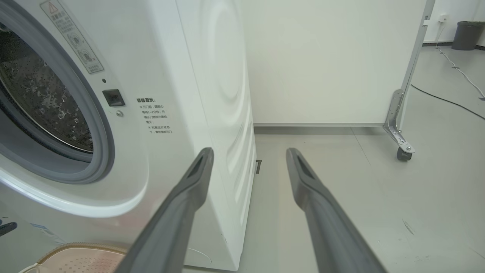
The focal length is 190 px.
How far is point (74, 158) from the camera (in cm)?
40.9
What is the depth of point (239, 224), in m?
0.476
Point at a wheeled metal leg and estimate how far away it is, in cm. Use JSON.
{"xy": [406, 150], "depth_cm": 68.6}
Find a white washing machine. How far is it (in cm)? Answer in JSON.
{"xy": [125, 85], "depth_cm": 19.7}
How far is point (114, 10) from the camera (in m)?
0.158
